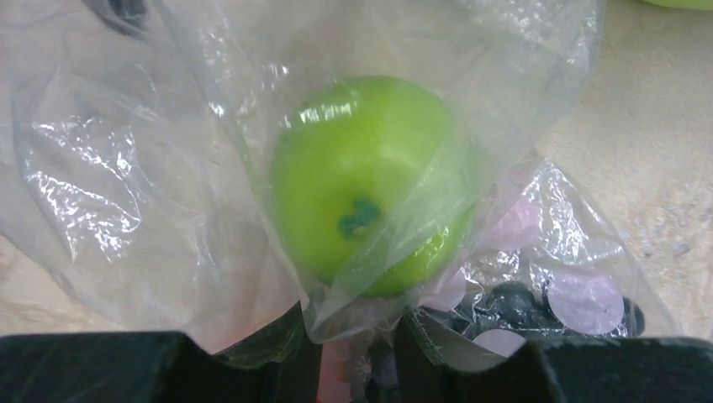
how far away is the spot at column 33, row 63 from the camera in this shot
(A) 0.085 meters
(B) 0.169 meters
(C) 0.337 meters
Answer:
(B) 0.169 meters
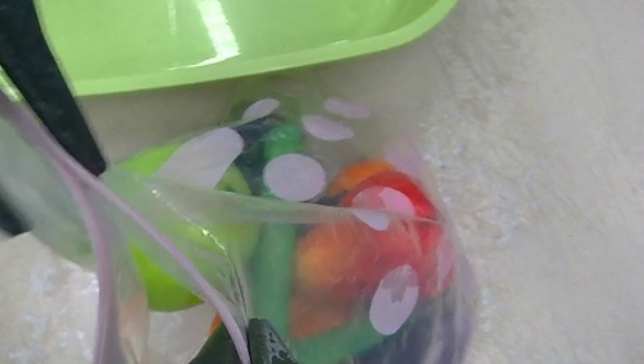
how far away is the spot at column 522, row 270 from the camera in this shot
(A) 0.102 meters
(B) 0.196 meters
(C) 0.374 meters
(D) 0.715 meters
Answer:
(C) 0.374 meters
